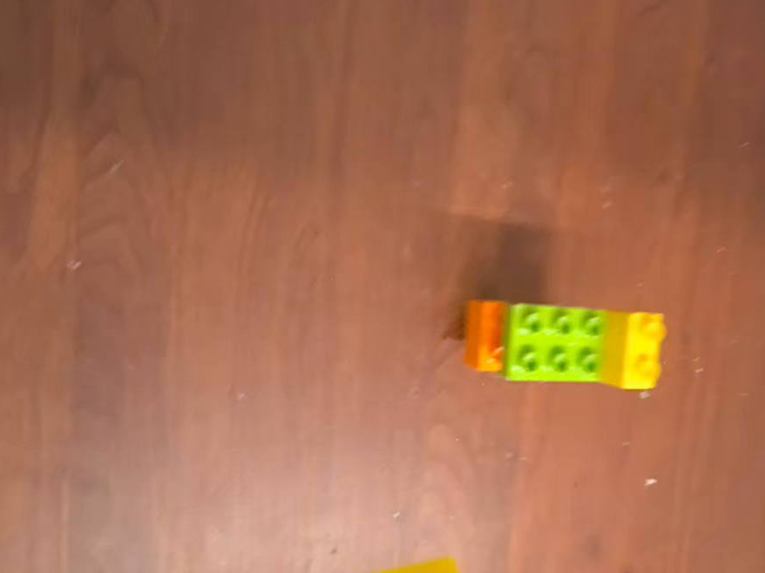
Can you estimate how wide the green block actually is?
Close to 3.3 centimetres.
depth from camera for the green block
I'd estimate 27.5 centimetres.
